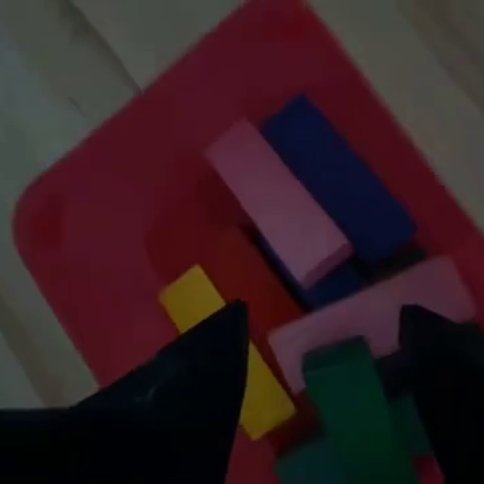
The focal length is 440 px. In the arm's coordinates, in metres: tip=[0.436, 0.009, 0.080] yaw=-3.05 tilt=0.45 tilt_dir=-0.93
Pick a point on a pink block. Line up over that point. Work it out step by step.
Pink block: at (371, 323)
Going straight down, the gripper lands at: (351, 297)
Offset right in the picture ≈ 0.007 m
Offset up in the picture ≈ -0.009 m
Picture right, in the arm's axes = (cos(yaw), sin(yaw)) = (cos(-3.05), sin(-3.05)) = (-0.996, -0.091)
Picture up, in the arm's axes = (-sin(yaw), cos(yaw)) = (0.091, -0.996)
Move = offset right · picture right + offset up · picture up = 0.007 · (-0.996, -0.091) + (-0.009) · (0.091, -0.996) = (-0.008, 0.008) m
New position = tip + move = (0.436, 0.009) + (-0.008, 0.008) = (0.428, 0.017) m
Distance to move = √((-0.008)² + 0.008²) = 0.011 m
Lined up already (within 0.02 m)? 0.011 < 0.02, so yes
